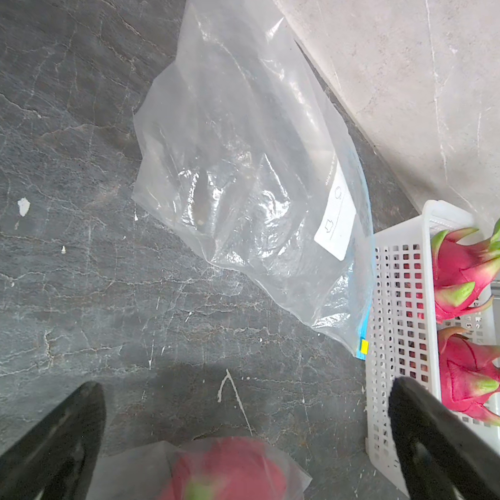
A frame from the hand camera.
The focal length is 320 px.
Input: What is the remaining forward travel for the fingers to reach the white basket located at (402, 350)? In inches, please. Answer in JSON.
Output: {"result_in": 8.5}
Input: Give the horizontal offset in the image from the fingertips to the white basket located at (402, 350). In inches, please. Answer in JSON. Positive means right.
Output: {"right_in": 7.4}
